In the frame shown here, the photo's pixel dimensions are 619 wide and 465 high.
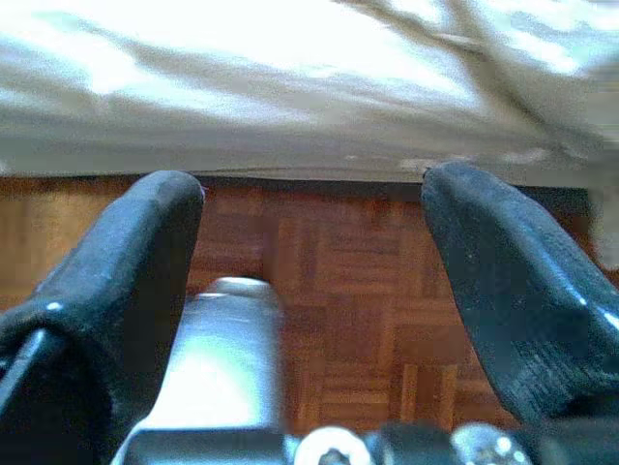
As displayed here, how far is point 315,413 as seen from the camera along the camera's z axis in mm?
723

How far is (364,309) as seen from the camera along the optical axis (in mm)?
699

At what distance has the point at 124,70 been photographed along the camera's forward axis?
25.1cm

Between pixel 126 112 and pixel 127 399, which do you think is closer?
pixel 127 399

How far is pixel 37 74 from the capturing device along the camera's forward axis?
252 millimetres

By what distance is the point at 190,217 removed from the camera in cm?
8.6

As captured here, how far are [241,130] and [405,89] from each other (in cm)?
12.1

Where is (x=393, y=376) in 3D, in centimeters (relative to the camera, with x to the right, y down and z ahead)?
(16.2, 27.1, 71.9)

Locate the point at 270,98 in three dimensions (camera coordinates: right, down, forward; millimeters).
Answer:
(-24, -90, 264)

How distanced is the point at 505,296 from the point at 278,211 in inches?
23.91

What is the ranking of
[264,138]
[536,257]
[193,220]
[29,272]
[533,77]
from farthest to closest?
[29,272], [264,138], [533,77], [193,220], [536,257]

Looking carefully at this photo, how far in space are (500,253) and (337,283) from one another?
630 mm

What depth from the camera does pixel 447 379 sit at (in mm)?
731

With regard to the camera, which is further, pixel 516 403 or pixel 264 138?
pixel 264 138

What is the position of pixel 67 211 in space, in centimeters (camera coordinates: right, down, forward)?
(-40.1, -3.1, 65.0)

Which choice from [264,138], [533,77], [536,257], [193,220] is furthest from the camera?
[264,138]

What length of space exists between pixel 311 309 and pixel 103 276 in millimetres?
650

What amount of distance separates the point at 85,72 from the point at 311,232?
46.5 cm

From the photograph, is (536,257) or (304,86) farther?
(304,86)

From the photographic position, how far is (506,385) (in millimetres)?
68

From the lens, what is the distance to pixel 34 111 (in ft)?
0.901

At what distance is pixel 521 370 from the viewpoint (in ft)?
0.211

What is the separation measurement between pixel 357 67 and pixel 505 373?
0.227 metres
